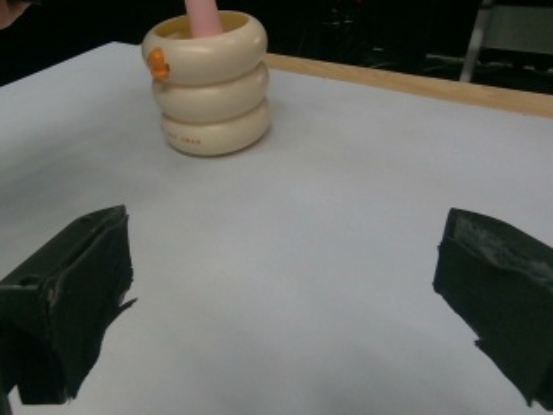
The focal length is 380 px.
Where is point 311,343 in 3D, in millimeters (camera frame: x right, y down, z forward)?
(18, 69, 191)

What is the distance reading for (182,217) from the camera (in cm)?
26.8

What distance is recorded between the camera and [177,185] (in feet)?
0.97

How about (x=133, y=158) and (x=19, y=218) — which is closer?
(x=19, y=218)

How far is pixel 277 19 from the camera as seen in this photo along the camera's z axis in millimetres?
1542

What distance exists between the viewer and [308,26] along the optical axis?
1.53m

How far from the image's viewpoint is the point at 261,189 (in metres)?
0.29

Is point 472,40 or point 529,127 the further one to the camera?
point 472,40

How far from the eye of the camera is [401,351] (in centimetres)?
18.7

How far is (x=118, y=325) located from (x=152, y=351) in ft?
0.09

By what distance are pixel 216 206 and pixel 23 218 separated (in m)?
0.15

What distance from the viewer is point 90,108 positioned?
0.42m

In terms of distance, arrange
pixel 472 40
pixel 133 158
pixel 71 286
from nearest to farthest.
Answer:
pixel 71 286
pixel 133 158
pixel 472 40

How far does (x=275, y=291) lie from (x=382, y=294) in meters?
0.06

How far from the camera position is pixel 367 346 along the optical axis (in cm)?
19.0

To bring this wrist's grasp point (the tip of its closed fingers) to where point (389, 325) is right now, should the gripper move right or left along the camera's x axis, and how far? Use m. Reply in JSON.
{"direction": "right", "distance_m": 0.059}

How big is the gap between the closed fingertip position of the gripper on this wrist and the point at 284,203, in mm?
163

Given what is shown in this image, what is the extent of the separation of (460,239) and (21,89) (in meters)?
0.57

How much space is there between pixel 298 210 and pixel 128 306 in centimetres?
12.9

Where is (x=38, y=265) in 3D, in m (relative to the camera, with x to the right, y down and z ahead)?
(-0.042, 0.010, 0.063)

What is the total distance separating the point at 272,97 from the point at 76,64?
0.33 meters

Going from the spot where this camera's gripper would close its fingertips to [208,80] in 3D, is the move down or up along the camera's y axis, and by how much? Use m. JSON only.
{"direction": "up", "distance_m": 0.103}

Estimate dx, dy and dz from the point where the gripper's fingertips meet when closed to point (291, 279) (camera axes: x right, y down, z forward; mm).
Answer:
(9, 34, 110)

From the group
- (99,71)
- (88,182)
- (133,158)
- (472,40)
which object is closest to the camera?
(88,182)

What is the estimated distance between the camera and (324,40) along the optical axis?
168.6 centimetres

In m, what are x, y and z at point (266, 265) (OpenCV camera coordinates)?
(-0.006, 0.036, 0.231)

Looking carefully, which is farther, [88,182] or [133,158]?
[133,158]
